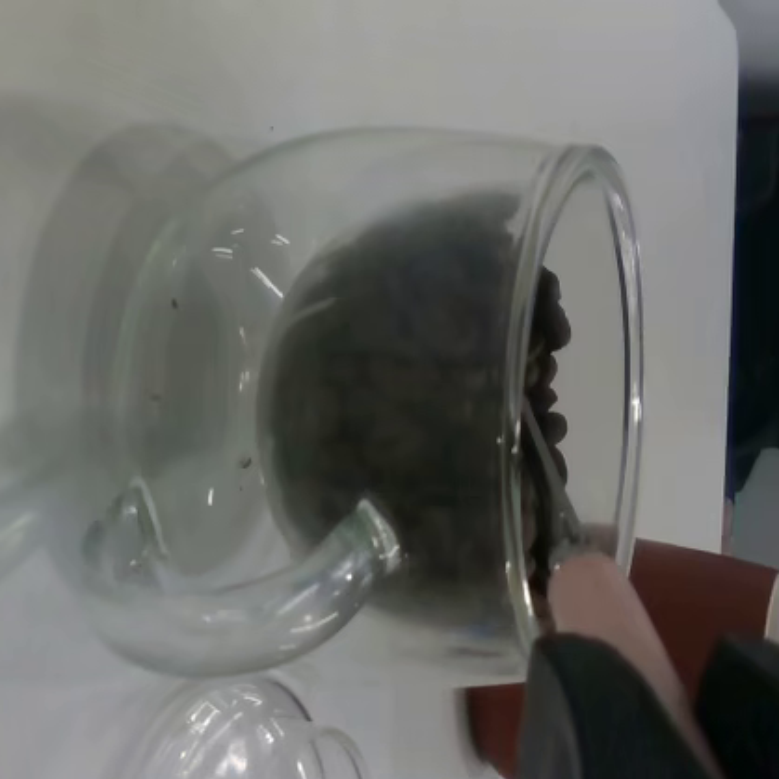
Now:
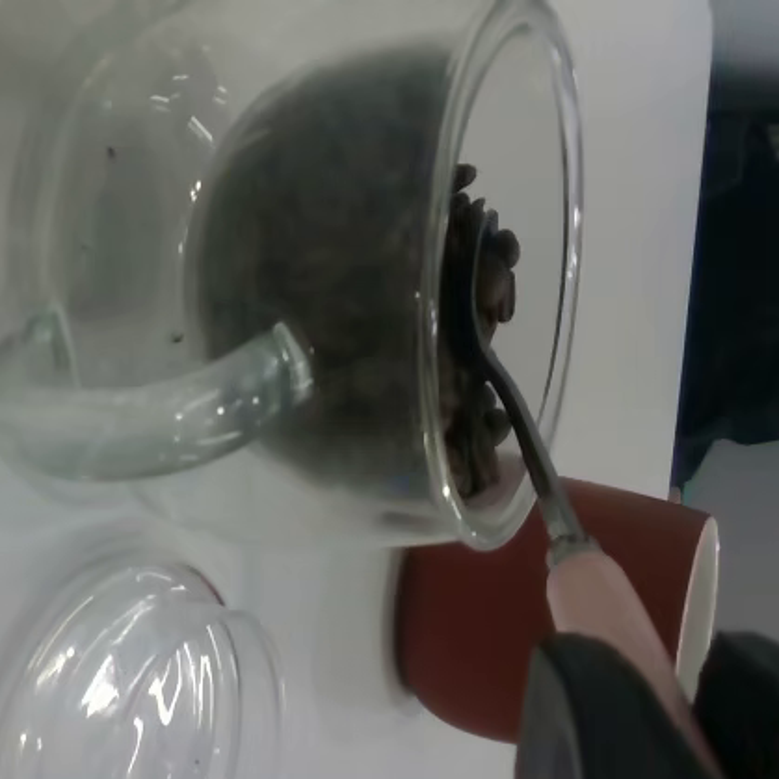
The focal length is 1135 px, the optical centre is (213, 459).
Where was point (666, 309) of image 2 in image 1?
[709, 335]
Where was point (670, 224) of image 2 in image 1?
[707, 250]
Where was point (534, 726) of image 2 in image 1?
on the gripper
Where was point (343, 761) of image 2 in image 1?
out of view
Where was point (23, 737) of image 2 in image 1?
out of view
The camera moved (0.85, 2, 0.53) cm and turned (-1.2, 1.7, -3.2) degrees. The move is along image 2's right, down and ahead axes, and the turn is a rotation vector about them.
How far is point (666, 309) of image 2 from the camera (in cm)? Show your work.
Match in image 1: (709, 335)
Lens distortion: small
Corrected for the turn = (709, 335) rotated by (1.2, -1.7, 3.2) degrees = (677, 339)
Parallax in y = 339 - 309 = 30 px
Pixels from centre = 339 - 459 = -120 px
Depth = (focal length * move down - pixels from centre * move ahead) / parallax = (1135 * 2 - (-120) * 0.53) / 30 = (2270 - (-63.6)) / 30 = 2333.6 / 30 = 77.8 cm
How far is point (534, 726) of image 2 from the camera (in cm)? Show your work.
Match in image 1: it moves with the camera, so can't triangulate
Estimated depth: about 12.4 cm
